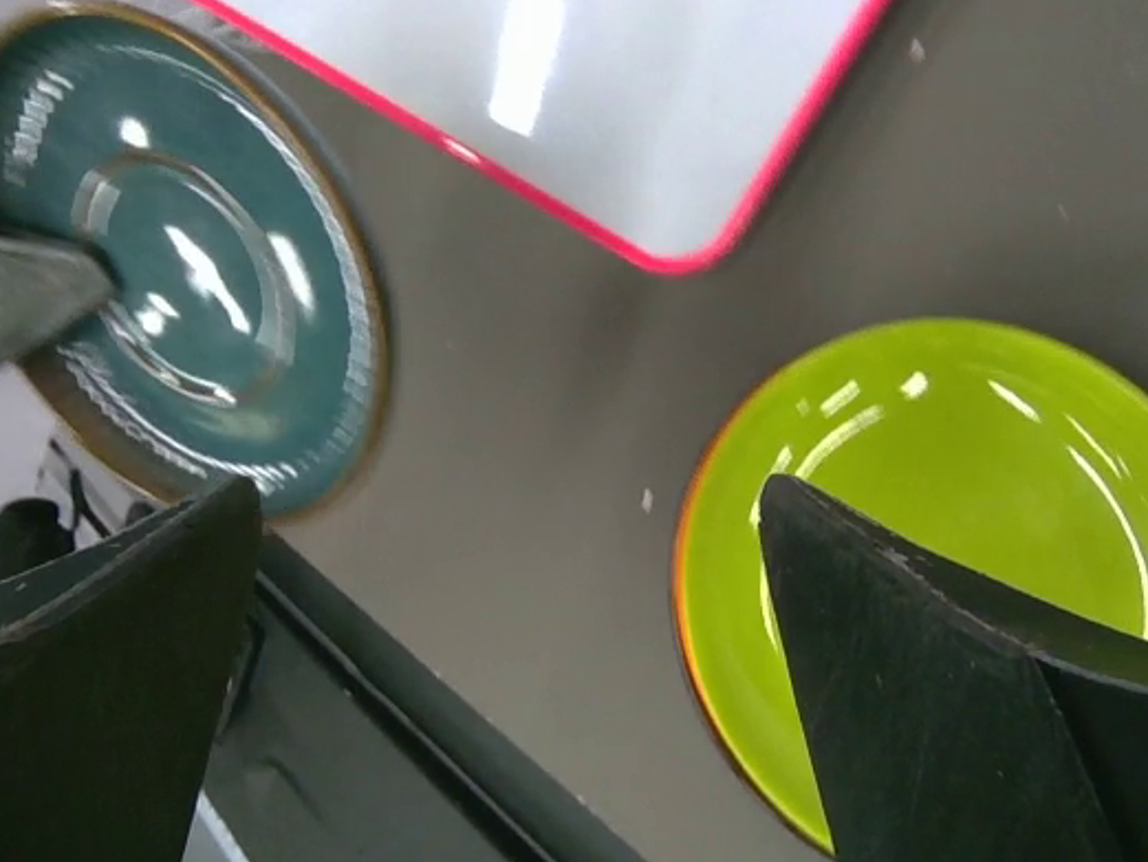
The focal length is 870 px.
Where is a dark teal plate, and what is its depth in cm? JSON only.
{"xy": [117, 135], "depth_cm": 20.9}
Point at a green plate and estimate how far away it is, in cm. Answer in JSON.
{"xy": [975, 435], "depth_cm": 24.6}
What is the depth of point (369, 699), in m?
0.429
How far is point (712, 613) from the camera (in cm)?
28.0
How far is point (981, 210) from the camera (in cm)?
26.9
